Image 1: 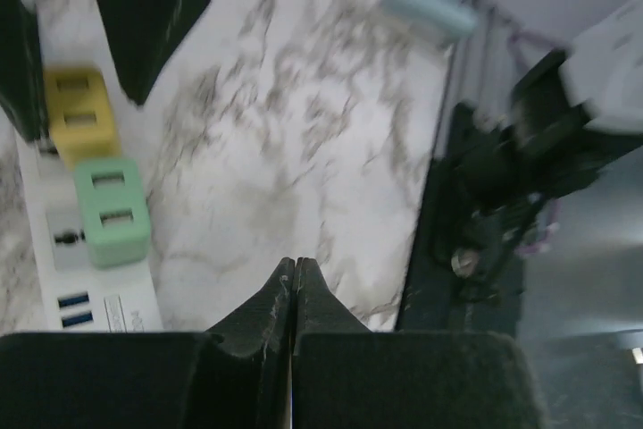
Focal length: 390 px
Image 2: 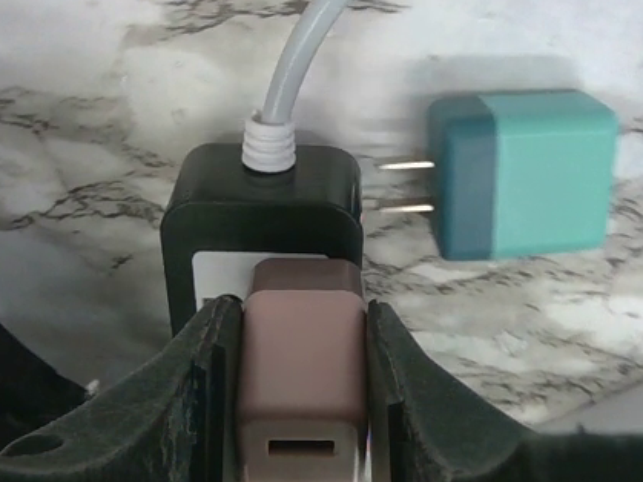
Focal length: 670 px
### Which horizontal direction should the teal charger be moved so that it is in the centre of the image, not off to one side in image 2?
left

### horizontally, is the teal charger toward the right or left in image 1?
left

